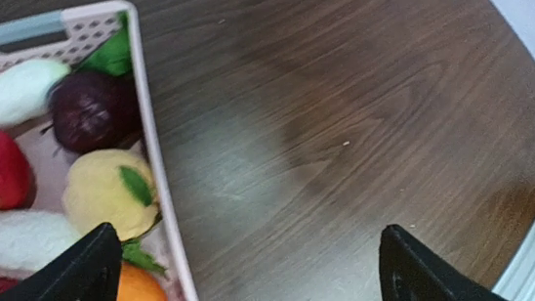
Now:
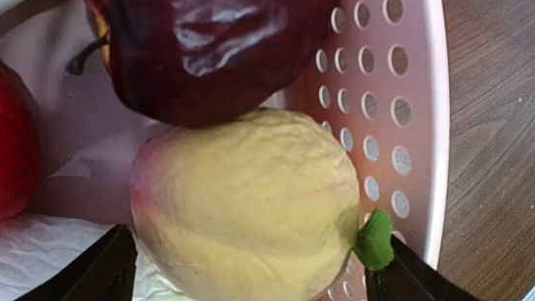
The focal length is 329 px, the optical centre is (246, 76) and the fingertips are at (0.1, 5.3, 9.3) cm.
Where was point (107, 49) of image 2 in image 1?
[53, 128]
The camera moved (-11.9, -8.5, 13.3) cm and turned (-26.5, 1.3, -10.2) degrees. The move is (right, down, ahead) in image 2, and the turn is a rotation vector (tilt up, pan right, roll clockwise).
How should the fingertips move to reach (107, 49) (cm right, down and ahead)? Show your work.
Match in image 1: (53, 128)
Lens distortion: large, but it mostly cancels out here
Corrected for the turn = (53, 128) rotated by (26.5, -1.3, 10.2) degrees = (38, -67)
Shift in y = -67 - 49 = -116 px
Pixels from centre = -67 - 76 = -143 px
Depth = (focal length * move down - pixels from centre * move ahead) / shift = (329 * (-8.5) - (-143) * 13.3) / (-116) = (-2796.5 - (-1901.9)) / (-116) = -894.6 / (-116) = 7.7 cm
Right of the camera: about -3.5 cm
Down from the camera: about -0.7 cm
From the fingertips = (right, down, depth) - fingertips = (-3.5, -0.7, 7.7) - (0.1, 5.3, 9.3) = (-3.6, -6.0, -1.6) cm
If I closed now, would that point be between the fingertips? no
